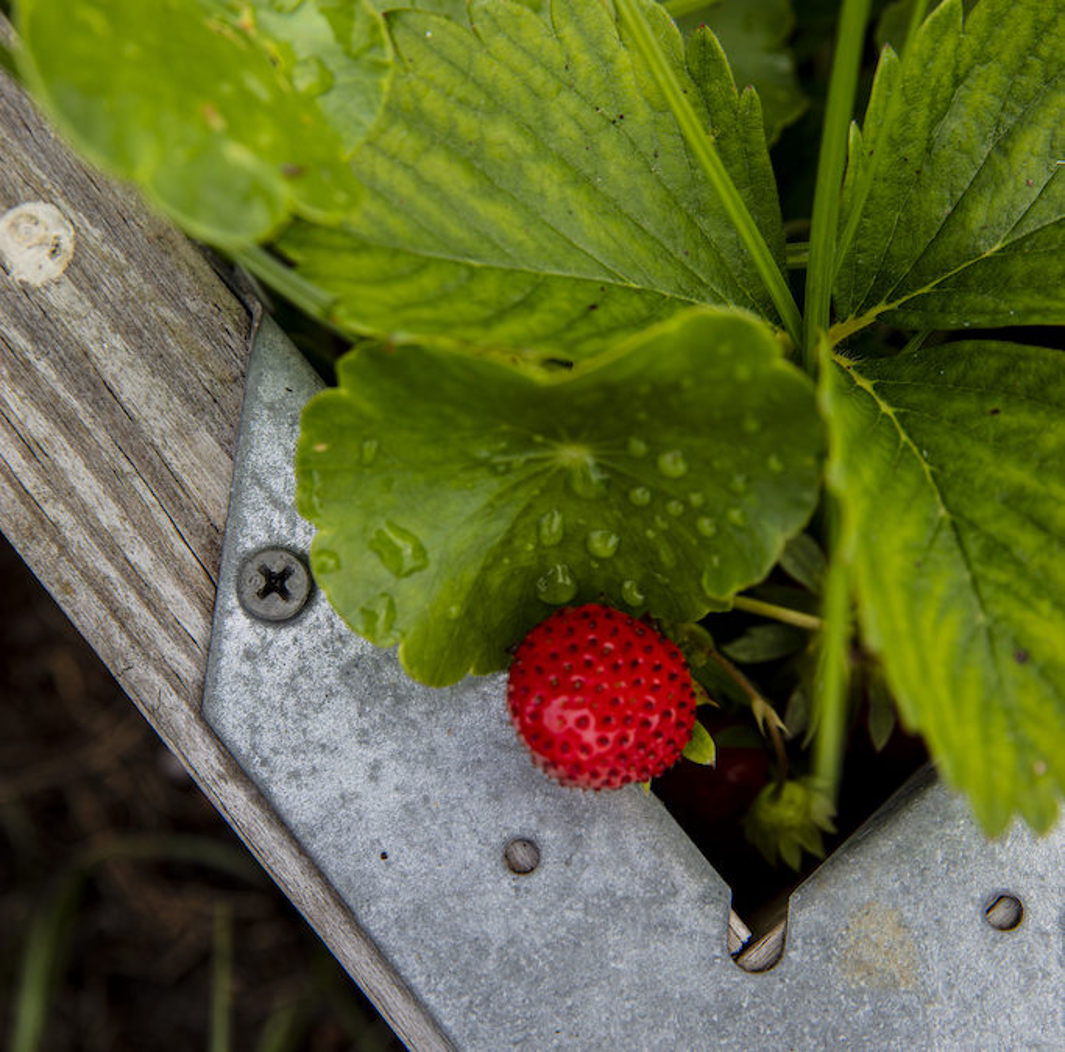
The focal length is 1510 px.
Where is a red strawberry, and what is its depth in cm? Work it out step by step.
Position in the image: (601, 698)
Edge pixels: (524, 639), (679, 758)
Span in the image = √((679 − 524)² + (758 − 639)²) = 195 px
True span ≈ 2.3 cm
Distance from the camera = focal length × true span / span in the image = 1510 × 2.3 / 195 = 17.8 cm
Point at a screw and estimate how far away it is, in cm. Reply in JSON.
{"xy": [273, 585], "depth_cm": 18.8}
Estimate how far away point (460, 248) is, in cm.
17.4
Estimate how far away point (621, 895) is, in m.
0.188
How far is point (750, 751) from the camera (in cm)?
21.6
